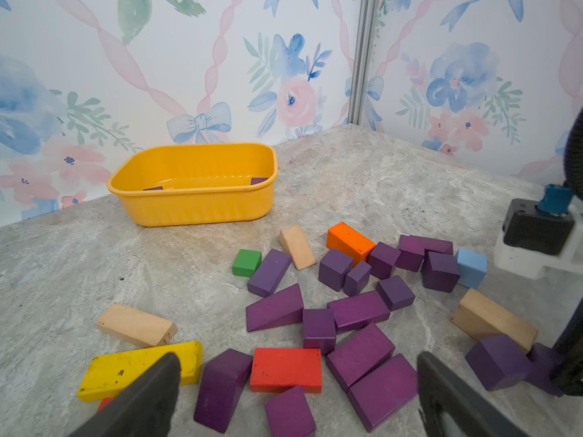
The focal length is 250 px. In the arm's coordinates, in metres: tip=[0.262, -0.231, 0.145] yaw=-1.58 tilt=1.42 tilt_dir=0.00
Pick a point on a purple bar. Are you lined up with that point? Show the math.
Purple bar: pixel (388, 389)
Spot straight below the gripper: below the image
Error right in the image ≈ 0.071 m
Error up in the image ≈ 0.040 m
Image right, in the arm's axes = (cos(yaw), sin(yaw)) = (cos(-1.58), sin(-1.58)) = (-0.009, -1.000)
Image up, in the arm's axes = (-sin(yaw), cos(yaw)) = (1.000, -0.009)
Move = error right * image right + error up * image up = 0.071 * (-0.009, -1.000) + 0.040 * (1.000, -0.009) = (0.039, -0.071) m
Target = tip + move = (0.262, -0.231) + (0.039, -0.071) = (0.301, -0.302) m
Length of the move = sqrt(0.039^2 + (-0.071)^2) = 0.081 m
Lined up (within 0.02 m)? 0.081 >= 0.02, so no
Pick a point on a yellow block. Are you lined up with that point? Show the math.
Yellow block: pixel (113, 372)
Spot straight below the gripper: below the image
Error right in the image ≈ -0.157 m
Error up in the image ≈ 0.050 m
Image right, in the arm's axes = (cos(yaw), sin(yaw)) = (cos(-1.58), sin(-1.58)) = (-0.009, -1.000)
Image up, in the arm's axes = (-sin(yaw), cos(yaw)) = (1.000, -0.009)
Move = error right * image right + error up * image up = -0.157 * (-0.009, -1.000) + 0.050 * (1.000, -0.009) = (0.051, 0.157) m
Target = tip + move = (0.262, -0.231) + (0.051, 0.157) = (0.313, -0.074) m
Length of the move = sqrt(0.051^2 + 0.157^2) = 0.165 m
Lined up (within 0.02 m)? 0.165 >= 0.02, so no
